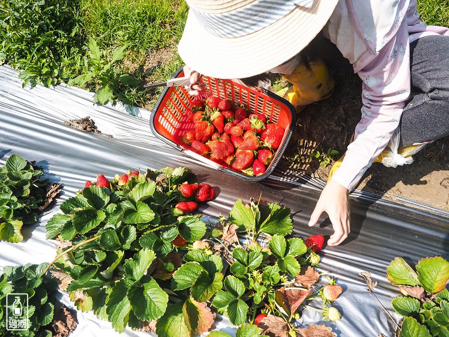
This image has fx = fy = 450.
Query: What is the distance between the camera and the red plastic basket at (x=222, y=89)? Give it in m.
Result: 0.999
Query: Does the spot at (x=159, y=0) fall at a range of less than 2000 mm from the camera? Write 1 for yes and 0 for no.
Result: 1
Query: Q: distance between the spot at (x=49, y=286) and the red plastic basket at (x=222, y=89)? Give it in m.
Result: 0.535
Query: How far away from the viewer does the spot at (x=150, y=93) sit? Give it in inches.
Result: 43.6
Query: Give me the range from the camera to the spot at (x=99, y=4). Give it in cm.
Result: 120.2
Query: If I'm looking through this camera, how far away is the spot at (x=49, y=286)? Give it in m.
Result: 0.781
